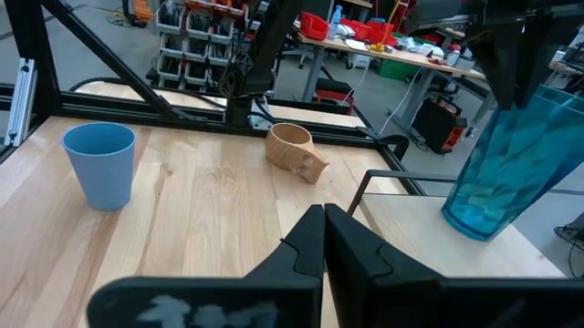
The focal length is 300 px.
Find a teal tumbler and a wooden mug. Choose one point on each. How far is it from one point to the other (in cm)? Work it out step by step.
Teal tumbler: at (527, 153), depth ~ 26.9 cm
Wooden mug: at (293, 154), depth ~ 56.9 cm
Offset in the image plane ~ 21.6 cm
Depth offset = 56.9 - 26.9 = 30.0 cm
Total distance = sqrt(offset in the image plane**2 + depth offset**2) = sqrt(21.6**2 + 30.0**2) = 37.0 cm
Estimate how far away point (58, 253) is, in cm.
35.1
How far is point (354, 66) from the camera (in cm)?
475.6
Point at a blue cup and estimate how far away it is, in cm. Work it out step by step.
Pixel: (98, 142)
Opposite edges: (99, 122), (99, 210)
Apparent span = 210 - 122 = 88 px
True span ~ 12.2 cm
Distance from the camera = focal length * true span / apparent span = 300 * 12.2 / 88 = 41.6 cm
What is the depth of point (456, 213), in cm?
33.2
